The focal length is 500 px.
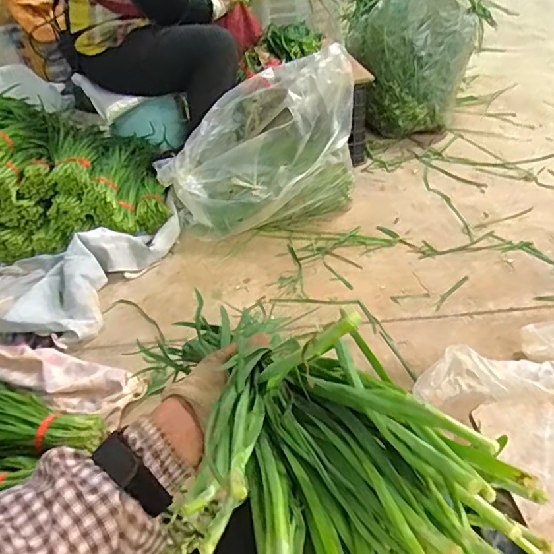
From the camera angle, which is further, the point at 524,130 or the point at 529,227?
the point at 524,130

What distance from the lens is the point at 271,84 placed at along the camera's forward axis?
146.9 centimetres

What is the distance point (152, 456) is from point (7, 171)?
124.8 centimetres

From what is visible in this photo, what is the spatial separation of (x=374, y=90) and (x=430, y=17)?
11.21 inches

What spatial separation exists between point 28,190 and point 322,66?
887mm

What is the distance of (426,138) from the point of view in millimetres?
1832

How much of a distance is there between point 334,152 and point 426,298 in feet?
1.683

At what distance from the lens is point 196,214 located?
1.400 m

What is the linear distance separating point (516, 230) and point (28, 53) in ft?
6.387

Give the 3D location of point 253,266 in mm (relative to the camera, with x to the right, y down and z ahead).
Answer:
(-62, -27, 1322)

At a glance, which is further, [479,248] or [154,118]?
[154,118]

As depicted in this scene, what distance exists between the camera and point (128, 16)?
57.41 inches

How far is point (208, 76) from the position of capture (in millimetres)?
1603

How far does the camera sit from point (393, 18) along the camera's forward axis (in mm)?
1692

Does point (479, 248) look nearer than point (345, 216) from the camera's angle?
Yes

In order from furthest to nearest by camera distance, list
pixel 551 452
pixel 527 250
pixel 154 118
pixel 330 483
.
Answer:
pixel 154 118
pixel 527 250
pixel 551 452
pixel 330 483

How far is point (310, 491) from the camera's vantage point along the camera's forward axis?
0.961 feet

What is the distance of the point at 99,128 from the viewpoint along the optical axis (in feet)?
5.556

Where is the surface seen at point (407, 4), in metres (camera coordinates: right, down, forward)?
(0.439, -0.913, 1.666)

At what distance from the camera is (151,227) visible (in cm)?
147.1

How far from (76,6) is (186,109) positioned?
430 millimetres

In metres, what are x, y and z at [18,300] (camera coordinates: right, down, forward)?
(-0.656, 0.059, 1.261)

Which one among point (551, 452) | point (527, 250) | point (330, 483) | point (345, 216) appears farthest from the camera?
point (345, 216)
